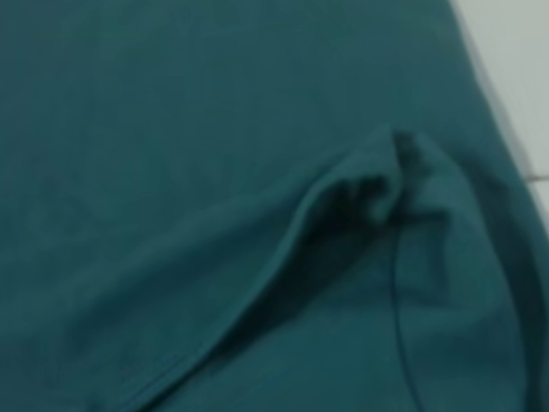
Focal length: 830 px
From the viewpoint of this photo, the shirt near (129, 181) is 33 cm away.
Of the spot at pixel (473, 302) and the spot at pixel (21, 89), the lower depth value goes to the spot at pixel (473, 302).
The spot at pixel (58, 87) lies at roughly 38 cm from the camera.
